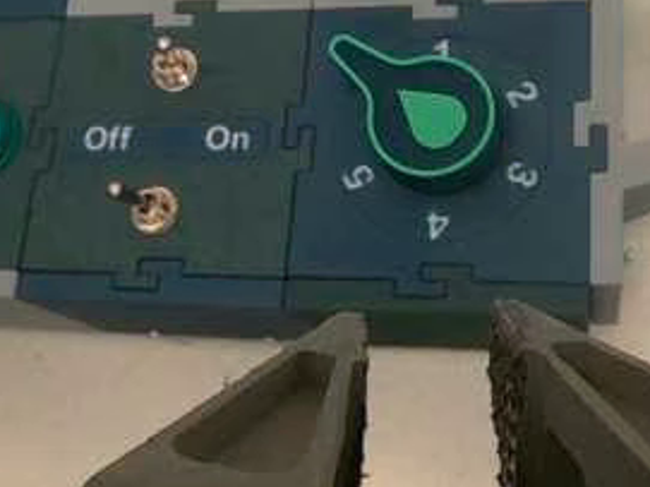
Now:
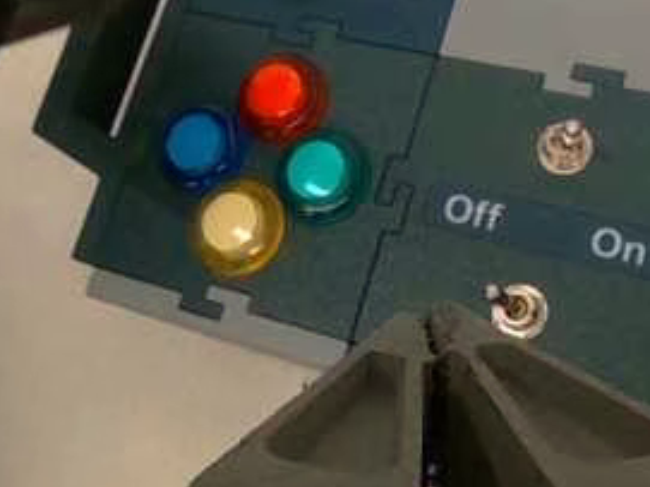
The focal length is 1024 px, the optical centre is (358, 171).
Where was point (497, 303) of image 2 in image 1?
[133, 204]
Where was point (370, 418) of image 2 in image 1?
on the gripper
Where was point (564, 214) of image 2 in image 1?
[181, 123]
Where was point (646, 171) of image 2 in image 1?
[240, 73]
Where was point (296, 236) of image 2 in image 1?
out of view
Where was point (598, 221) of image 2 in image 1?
[208, 122]
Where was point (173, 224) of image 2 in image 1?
out of view
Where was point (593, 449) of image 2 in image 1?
on the gripper
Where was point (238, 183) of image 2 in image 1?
out of view
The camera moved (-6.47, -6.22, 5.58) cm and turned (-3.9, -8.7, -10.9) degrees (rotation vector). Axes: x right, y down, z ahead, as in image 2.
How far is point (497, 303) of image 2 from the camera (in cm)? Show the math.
In image 1: (133, 204)
Lens distortion: small
Corrected for the turn = (133, 204) rotated by (3.9, 8.7, 10.9) degrees = (295, 107)
Parallax in x = 295 − 497 = -202 px
Pixels from centre = 295 − 358 = -63 px
Depth = (focal length × move right − pixels from centre × move ahead) ÷ parallax = (1024 × (-6.47) − (-63) × 5.58) ÷ (-202) = (-6625.28 − (-351.54)) ÷ (-202) = -6273.74 ÷ (-202) = 31.1 cm
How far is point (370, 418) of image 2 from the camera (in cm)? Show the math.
In image 1: it moves with the camera, so can't triangulate
Depth ≈ 9.8 cm
